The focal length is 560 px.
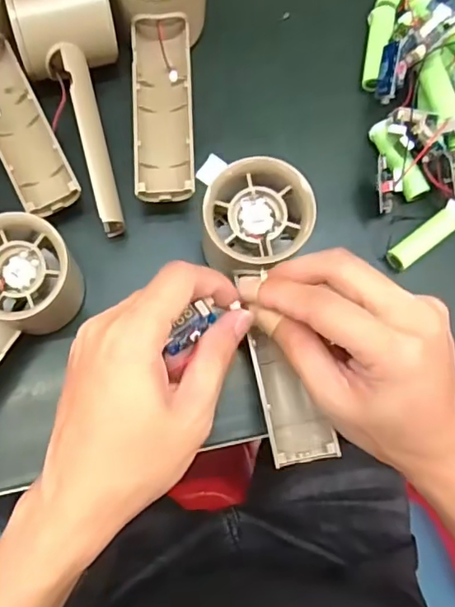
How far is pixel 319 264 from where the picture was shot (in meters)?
0.267

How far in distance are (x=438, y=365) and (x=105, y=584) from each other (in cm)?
34.3

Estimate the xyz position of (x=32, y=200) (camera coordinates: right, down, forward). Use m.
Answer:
(-0.111, -0.058, 0.312)

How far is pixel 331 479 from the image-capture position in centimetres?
51.3

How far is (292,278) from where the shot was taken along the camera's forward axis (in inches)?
10.60

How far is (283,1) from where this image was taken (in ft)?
1.259

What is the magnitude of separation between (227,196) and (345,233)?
9.5 cm

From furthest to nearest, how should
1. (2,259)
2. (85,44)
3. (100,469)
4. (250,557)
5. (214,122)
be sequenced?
1. (250,557)
2. (214,122)
3. (85,44)
4. (2,259)
5. (100,469)

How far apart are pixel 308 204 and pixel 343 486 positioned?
315 mm

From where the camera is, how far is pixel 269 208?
30.5 cm

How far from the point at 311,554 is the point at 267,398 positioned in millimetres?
241

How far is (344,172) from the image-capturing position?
366mm

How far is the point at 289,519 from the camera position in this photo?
1.622 ft

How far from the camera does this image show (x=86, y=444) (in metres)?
0.223

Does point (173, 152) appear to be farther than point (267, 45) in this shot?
No

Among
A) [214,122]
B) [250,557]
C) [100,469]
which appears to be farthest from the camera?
[250,557]

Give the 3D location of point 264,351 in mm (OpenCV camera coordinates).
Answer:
(19, 27, 307)

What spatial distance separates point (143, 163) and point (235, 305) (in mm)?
109

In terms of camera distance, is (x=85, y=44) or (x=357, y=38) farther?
(x=357, y=38)

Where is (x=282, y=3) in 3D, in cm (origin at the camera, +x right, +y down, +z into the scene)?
(3.4, -19.3, 38.3)

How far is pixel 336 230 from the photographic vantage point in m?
0.362

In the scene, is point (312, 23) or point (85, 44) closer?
point (85, 44)

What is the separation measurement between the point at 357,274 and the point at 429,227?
0.100 meters
